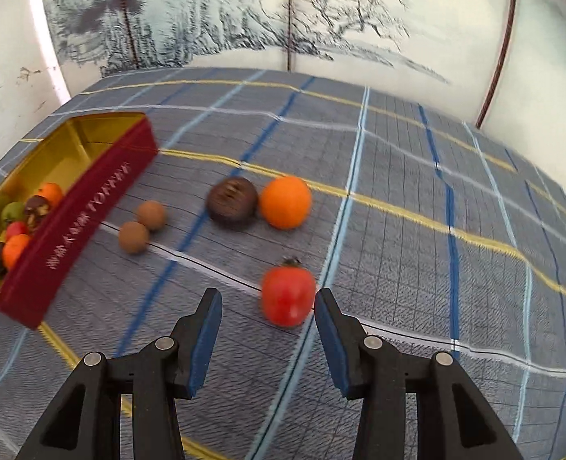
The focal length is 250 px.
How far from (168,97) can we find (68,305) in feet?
1.176

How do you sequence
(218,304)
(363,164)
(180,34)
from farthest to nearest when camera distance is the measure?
(180,34) > (363,164) > (218,304)

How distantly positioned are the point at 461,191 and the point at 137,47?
87.3cm

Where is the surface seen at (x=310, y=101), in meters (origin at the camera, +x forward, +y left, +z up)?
(0.334, -0.042, 0.188)

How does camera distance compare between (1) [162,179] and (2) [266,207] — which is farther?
(1) [162,179]

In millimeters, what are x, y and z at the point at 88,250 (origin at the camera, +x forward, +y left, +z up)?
(166, 165, -18)

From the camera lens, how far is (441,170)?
25.1 cm

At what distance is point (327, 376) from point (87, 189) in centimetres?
22.3

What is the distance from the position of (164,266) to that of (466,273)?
0.788 feet

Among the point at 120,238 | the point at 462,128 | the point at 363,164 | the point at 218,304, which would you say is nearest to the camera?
the point at 218,304

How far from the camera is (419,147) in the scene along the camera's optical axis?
0.278m

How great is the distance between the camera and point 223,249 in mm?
175

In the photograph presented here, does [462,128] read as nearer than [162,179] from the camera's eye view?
No

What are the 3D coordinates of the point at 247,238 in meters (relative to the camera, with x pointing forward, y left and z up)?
(0.182, 0.026, -0.006)

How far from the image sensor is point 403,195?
21.9 cm

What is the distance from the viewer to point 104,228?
7.14 inches

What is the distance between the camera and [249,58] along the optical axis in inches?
20.96

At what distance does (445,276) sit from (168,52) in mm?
804

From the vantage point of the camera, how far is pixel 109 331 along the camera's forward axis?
0.423 feet

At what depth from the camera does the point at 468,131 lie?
343 mm

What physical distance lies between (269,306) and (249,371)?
0.041 m

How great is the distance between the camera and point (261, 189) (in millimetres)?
213

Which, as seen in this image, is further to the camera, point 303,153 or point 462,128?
point 462,128
